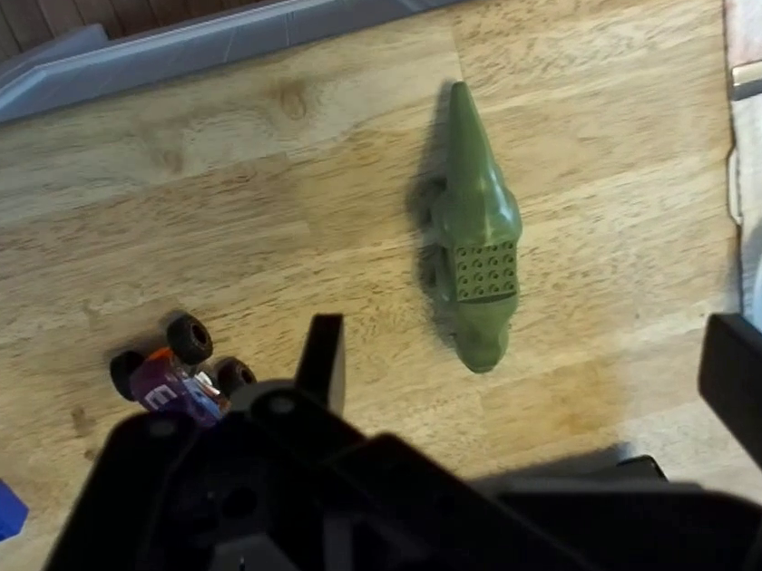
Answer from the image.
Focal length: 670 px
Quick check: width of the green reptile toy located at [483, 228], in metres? approximately 0.047 m
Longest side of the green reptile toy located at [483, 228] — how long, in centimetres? approximately 14.7 cm
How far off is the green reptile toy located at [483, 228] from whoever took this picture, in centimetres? approximately 32.1 cm
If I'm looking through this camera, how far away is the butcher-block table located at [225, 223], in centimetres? approximately 35.9 cm
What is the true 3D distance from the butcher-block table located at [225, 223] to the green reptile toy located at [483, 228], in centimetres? approximately 14.0 cm
